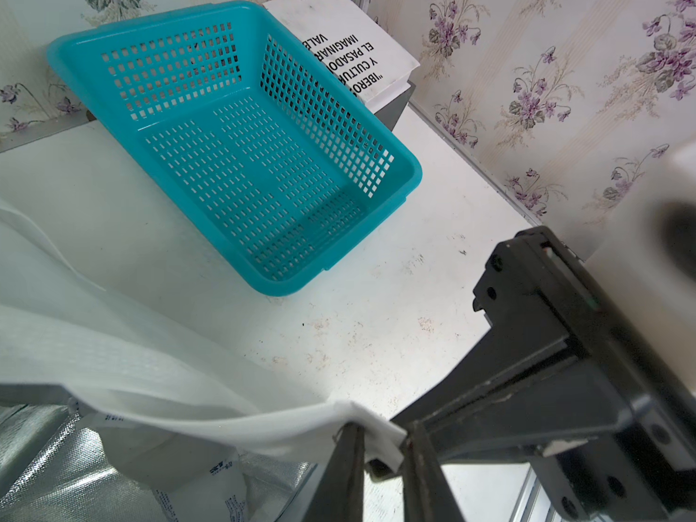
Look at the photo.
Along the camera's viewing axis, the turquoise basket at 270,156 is 0.469 m out.
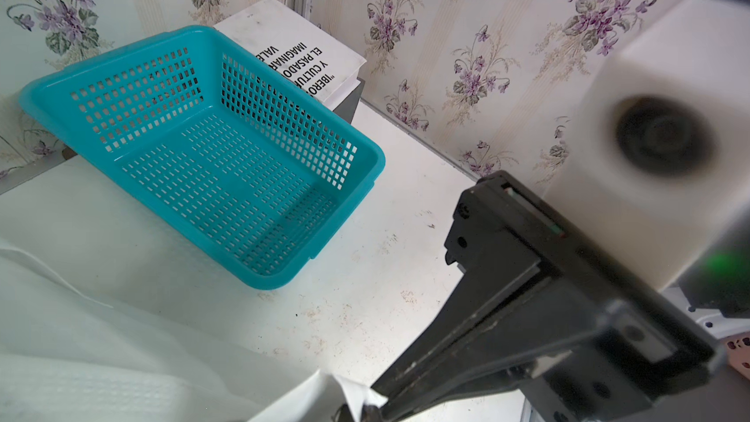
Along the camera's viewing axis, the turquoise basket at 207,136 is 0.480 m out.
